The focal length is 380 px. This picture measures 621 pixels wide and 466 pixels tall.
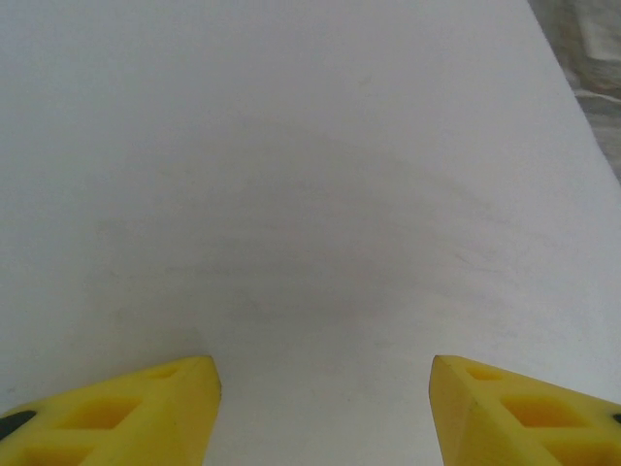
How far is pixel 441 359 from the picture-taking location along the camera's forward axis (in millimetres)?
85

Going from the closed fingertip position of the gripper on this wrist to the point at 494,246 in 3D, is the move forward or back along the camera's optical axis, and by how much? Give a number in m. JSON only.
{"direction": "forward", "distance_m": 0.025}

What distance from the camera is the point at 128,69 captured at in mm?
80

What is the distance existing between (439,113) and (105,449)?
0.11 metres

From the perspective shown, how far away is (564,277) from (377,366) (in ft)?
0.24

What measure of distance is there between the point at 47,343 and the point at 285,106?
0.243ft

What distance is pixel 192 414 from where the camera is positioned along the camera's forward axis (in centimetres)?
8.0

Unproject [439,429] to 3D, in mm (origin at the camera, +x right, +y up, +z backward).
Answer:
(28, -45, -87)

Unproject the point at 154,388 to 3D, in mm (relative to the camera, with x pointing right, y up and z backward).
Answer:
(-31, -30, -72)

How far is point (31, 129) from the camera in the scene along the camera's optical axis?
7.5cm

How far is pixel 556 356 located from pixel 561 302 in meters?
0.02

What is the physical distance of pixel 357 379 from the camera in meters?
0.10

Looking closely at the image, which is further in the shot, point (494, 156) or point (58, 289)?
point (494, 156)

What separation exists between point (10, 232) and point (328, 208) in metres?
0.07

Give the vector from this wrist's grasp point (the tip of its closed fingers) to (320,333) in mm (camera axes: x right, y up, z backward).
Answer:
(0, 9, -7)

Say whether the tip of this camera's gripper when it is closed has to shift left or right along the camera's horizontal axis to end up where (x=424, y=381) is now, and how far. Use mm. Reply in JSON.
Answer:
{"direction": "right", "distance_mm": 31}

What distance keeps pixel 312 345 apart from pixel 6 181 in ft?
0.25

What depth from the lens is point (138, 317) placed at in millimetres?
85

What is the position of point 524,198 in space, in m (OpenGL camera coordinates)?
(0.066, 0.011, -0.120)

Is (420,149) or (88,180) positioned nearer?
(88,180)

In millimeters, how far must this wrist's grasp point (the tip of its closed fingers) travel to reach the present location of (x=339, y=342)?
12

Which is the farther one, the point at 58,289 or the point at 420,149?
the point at 420,149

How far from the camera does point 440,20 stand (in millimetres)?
104

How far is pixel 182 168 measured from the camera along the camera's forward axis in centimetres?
8.5

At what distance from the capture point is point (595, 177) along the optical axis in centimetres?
13.0
